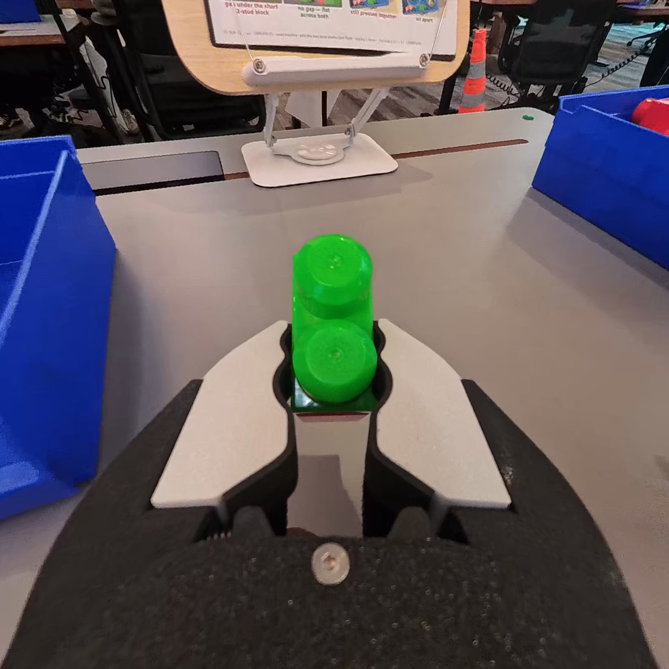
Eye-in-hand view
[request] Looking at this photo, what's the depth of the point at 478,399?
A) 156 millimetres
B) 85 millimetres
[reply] B)
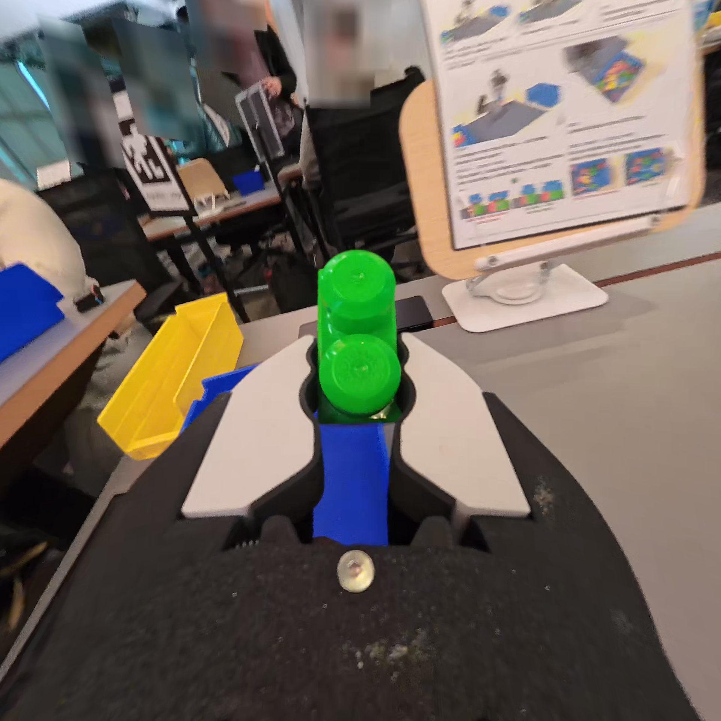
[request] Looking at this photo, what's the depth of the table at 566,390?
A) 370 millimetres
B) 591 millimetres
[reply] A)
